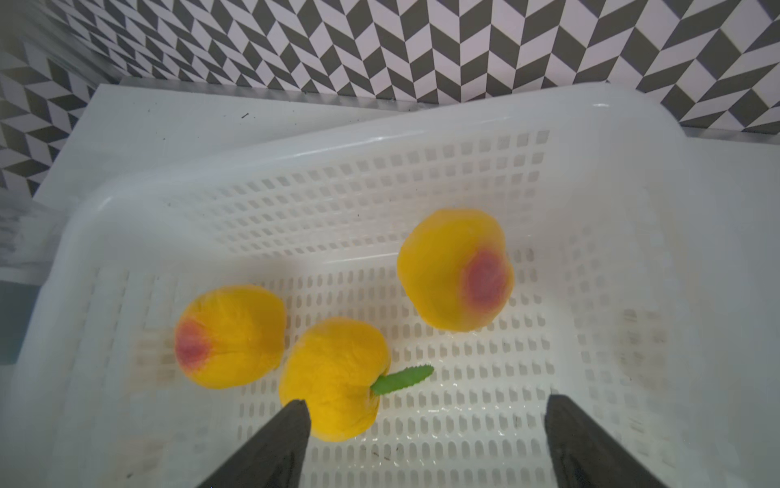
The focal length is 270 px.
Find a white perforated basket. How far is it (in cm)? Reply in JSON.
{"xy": [380, 143], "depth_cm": 15.5}
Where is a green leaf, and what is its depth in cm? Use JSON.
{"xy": [401, 380], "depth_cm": 19.4}
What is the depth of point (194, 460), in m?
0.204
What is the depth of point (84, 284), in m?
0.172
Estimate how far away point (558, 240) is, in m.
0.209
